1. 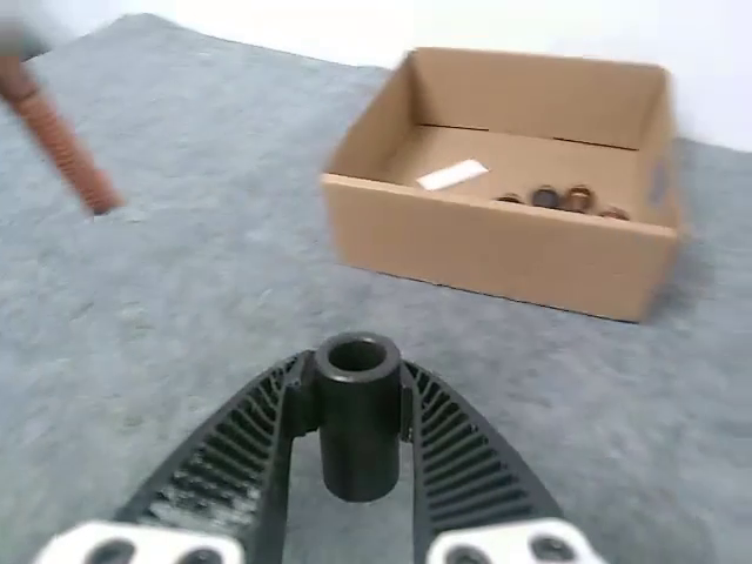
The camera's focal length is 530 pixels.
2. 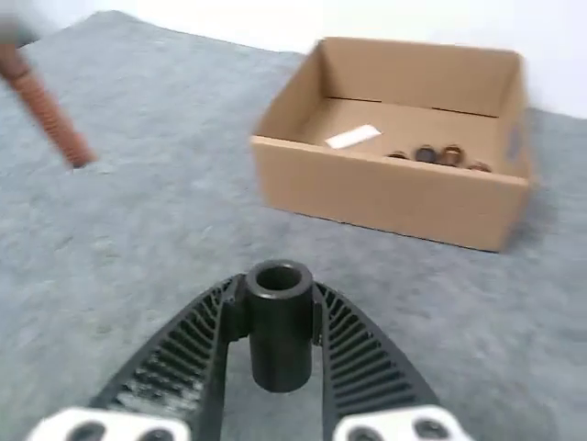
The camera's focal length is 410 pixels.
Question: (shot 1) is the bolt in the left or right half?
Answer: left

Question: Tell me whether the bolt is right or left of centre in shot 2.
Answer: left

